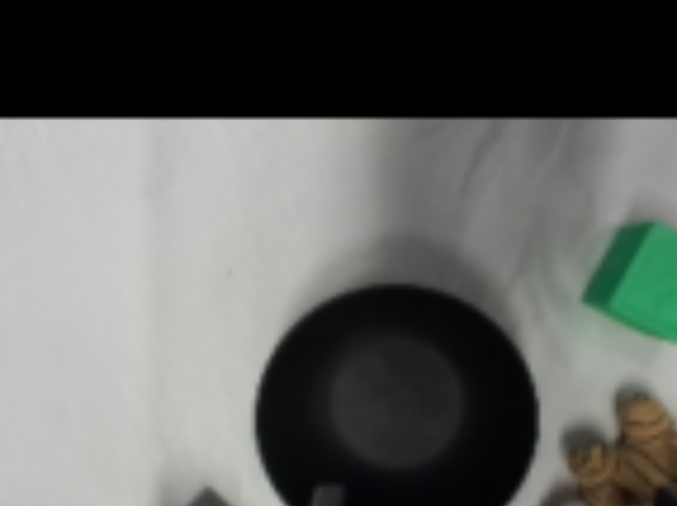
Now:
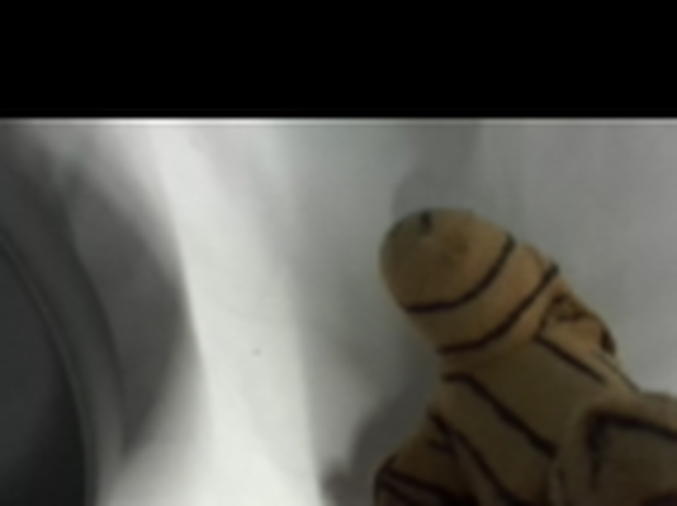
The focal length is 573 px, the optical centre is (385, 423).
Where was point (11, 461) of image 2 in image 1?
[420, 460]
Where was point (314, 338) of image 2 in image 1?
[563, 432]
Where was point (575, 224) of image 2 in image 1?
[673, 409]
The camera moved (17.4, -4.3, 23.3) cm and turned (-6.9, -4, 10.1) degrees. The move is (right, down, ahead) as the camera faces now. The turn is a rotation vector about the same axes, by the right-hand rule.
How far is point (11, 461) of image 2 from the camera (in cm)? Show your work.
Match in image 1: (420, 460)
Lens distortion: small
Corrected for the turn = (420, 460) rotated by (6.9, 4, -10.1) degrees = (460, 381)
Disparity in x = 460 - 11 = 449 px
Pixels from centre = 460 - 385 = 75 px
Depth = (focal length * move right - pixels from centre * move ahead) / disparity = (573 * 17.4 - 75 * 23.3) / 449 = (9970.2 - 1747.5) / 449 = 8222.7 / 449 = 18.3 cm
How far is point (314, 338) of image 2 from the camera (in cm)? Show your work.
Match in image 1: (563, 432)
Lens distortion: small
Corrected for the turn = (563, 432) rotated by (6.9, 4, -10.1) degrees = (602, 326)
Disparity in x = 602 - 314 = 288 px
Pixels from centre = 602 - 385 = 217 px
Depth = (focal length * move right - pixels from centre * move ahead) / disparity = (573 * 17.4 - 217 * 23.3) / 288 = (9970.2 - 5056.1) / 288 = 4914.1 / 288 = 17.1 cm
